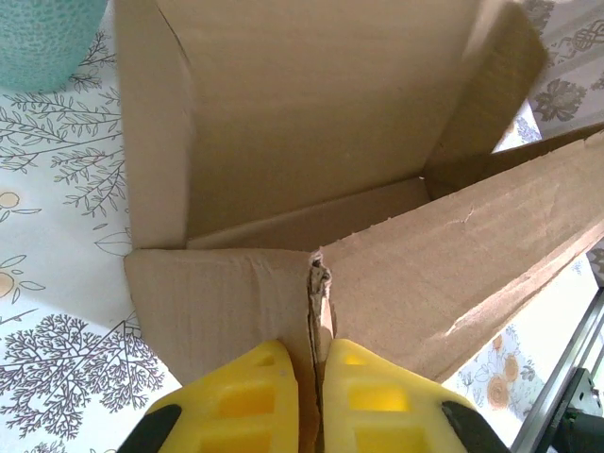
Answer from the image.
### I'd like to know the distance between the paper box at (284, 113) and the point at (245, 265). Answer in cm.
13.3 centimetres

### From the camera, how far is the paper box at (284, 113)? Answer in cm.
21.0 centimetres

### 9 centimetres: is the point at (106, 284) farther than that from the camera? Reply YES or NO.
YES

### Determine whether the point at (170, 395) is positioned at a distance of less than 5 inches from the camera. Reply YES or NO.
YES

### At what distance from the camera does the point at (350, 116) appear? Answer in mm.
245 millimetres

